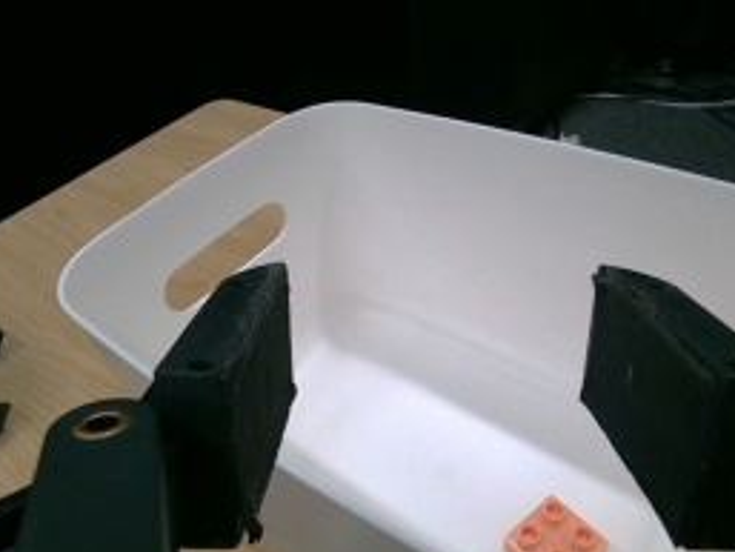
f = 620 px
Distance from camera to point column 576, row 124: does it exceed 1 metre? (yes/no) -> yes
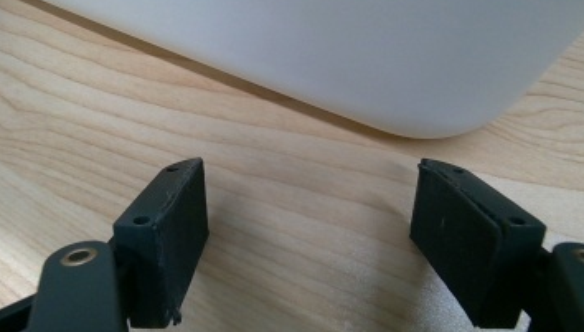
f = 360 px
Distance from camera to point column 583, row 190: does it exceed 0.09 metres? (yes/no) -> yes
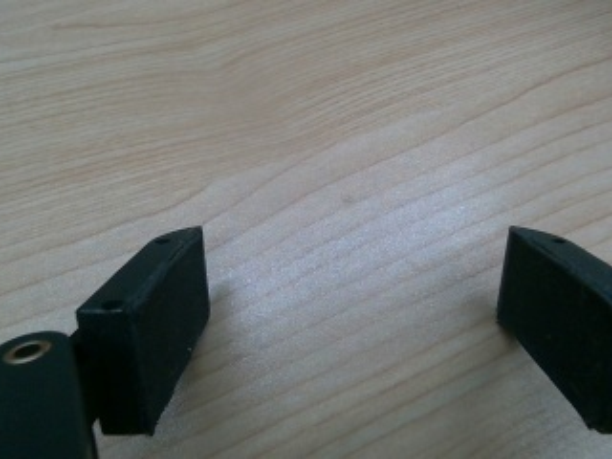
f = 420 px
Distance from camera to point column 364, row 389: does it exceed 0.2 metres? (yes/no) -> no
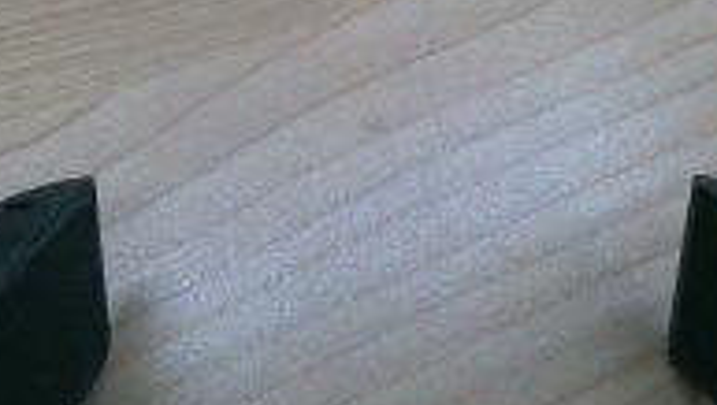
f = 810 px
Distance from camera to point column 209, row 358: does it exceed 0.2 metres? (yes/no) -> no
